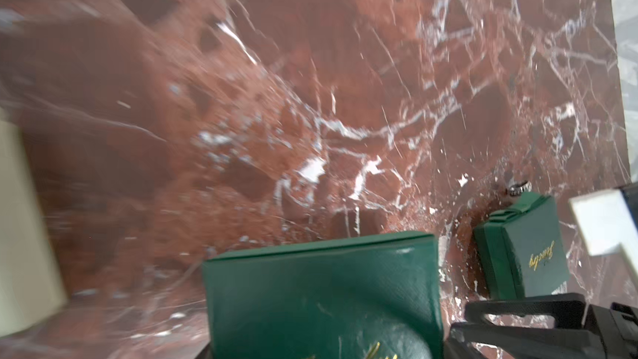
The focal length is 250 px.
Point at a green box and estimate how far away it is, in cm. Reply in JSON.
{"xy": [522, 256], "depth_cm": 22.7}
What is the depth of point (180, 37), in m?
0.152
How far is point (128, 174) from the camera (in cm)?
13.9
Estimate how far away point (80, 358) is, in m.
0.128
